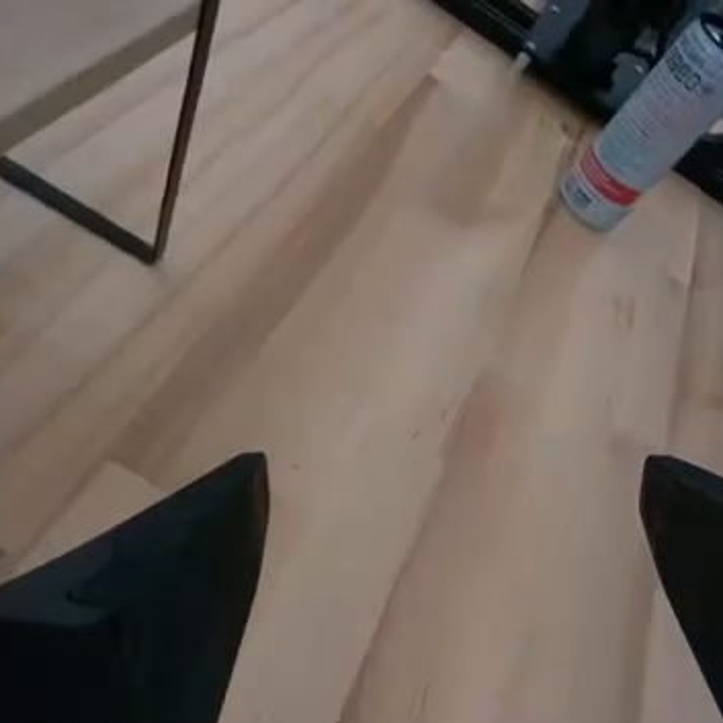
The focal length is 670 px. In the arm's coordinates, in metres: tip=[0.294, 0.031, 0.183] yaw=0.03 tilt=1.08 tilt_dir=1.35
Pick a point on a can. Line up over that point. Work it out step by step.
Can: pixel (713, 62)
Spot straight below the gripper: (220, 718)
Offset right in the picture ≈ 0.209 m
Offset up in the picture ≈ 0.361 m
Picture right, in the arm's axes = (cos(yaw), sin(yaw)) = (cos(0.03), sin(0.03)) = (1.000, 0.030)
Picture up, in the arm's axes = (-sin(yaw), cos(yaw)) = (-0.030, 1.000)
Move = offset right × picture right + offset up × picture up = 0.209 × (1.000, 0.030) + 0.361 × (-0.030, 1.000) = (0.198, 0.367) m
Goal = tip + move = (0.294, 0.031) + (0.198, 0.367) = (0.492, 0.398) m
Distance to move = √(0.198² + 0.367²) = 0.417 m
Lined up already (within 0.02 m)? 0.417 ≥ 0.02, so no
